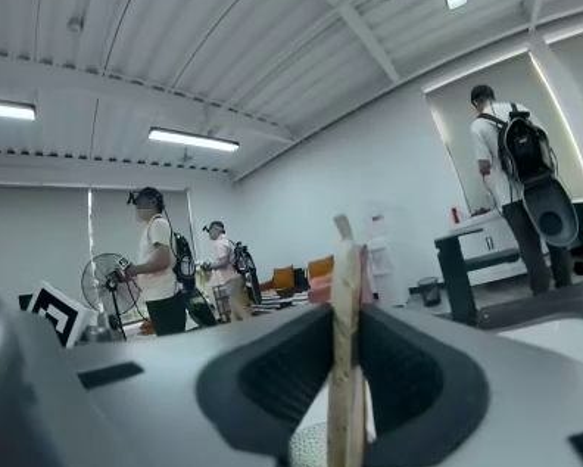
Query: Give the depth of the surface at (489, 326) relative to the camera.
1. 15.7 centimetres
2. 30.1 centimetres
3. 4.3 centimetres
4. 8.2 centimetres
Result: 2.
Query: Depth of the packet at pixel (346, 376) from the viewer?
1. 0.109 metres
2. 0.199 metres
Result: 1.
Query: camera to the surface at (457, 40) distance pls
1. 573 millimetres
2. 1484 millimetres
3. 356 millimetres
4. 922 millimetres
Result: 2.
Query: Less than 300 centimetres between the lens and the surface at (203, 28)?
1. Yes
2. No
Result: 1.
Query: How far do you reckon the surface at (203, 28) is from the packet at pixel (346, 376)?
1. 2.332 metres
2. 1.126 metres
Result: 1.
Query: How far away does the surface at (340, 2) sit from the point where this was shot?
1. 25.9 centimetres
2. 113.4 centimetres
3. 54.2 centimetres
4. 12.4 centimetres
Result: 2.
